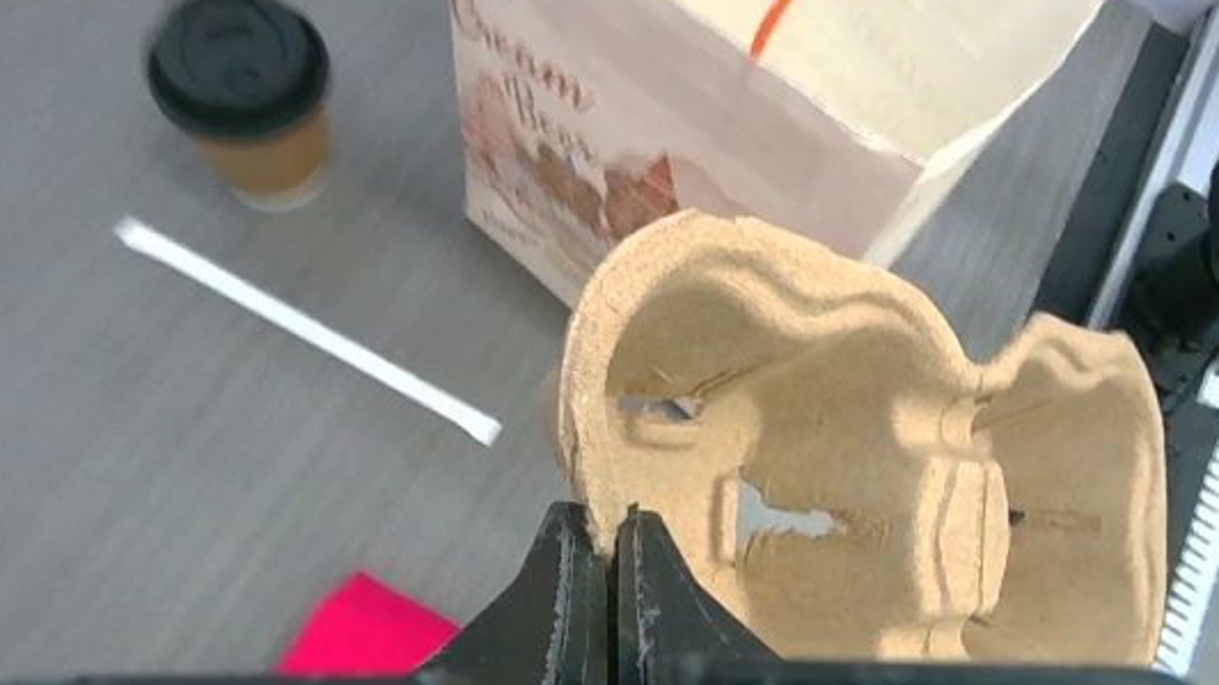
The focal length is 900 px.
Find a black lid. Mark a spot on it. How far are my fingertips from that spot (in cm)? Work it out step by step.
Where the fingertips would meet: pixel (607, 523), depth ≈ 14.9 cm
Black lid: pixel (237, 63), depth ≈ 44.0 cm
Ahead = object depth − fingertip depth = 44.0 − 14.9 = 29.1 cm
Right of the fingertips ≈ -18.9 cm
Down from the fingertips ≈ -19.1 cm
Straight-line distance = √(ahead² + right² + down²) = √(29.1² + (-18.9)² + (-19.1)²) = 39.6 cm
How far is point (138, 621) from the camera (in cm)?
44.4
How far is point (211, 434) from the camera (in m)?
0.48
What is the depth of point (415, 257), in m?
0.53
